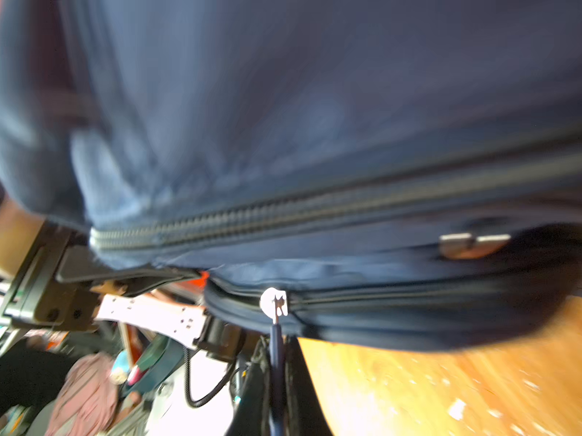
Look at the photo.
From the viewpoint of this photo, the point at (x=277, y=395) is 7.5 cm away.
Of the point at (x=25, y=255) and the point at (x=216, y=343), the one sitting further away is the point at (x=216, y=343).
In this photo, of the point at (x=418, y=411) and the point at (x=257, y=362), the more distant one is the point at (x=418, y=411).
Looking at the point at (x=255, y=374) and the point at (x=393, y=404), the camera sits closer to the point at (x=255, y=374).
